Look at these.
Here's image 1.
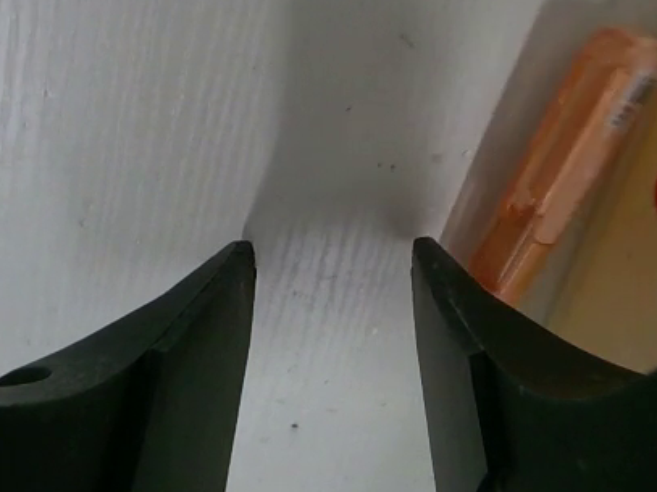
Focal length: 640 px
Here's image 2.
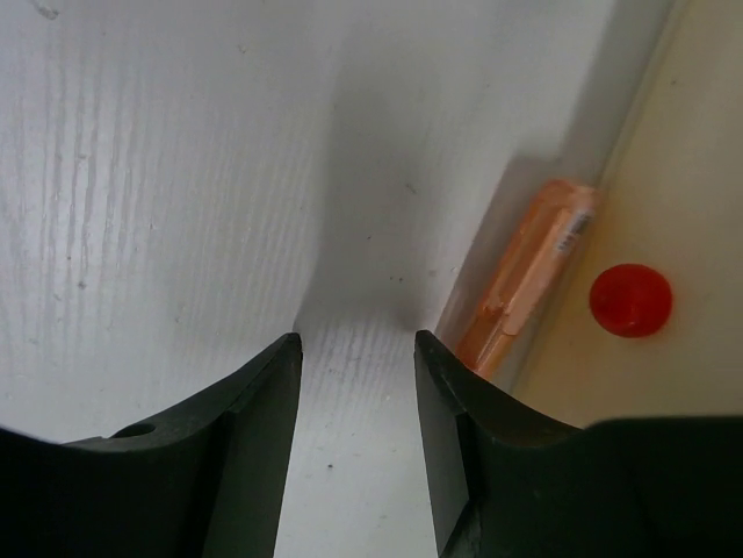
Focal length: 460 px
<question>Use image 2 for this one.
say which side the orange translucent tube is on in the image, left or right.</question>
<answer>right</answer>
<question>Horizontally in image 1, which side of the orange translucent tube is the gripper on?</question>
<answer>left</answer>
